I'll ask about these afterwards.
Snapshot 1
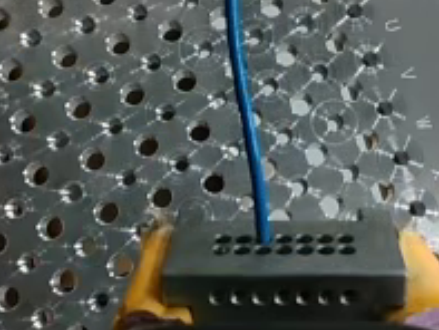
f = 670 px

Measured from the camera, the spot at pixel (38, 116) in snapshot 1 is 25 cm away.
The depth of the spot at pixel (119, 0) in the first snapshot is 26 cm.
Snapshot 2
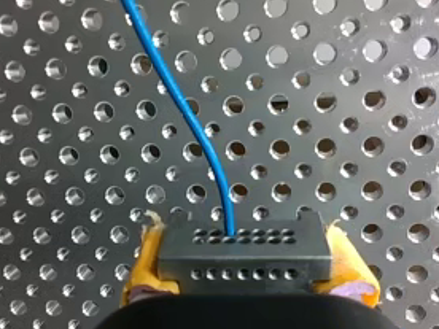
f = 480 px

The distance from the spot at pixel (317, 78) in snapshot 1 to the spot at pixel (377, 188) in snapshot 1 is 5 cm.
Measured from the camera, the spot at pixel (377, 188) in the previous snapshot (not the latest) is 25 cm away.
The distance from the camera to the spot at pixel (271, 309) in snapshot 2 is 9 cm.
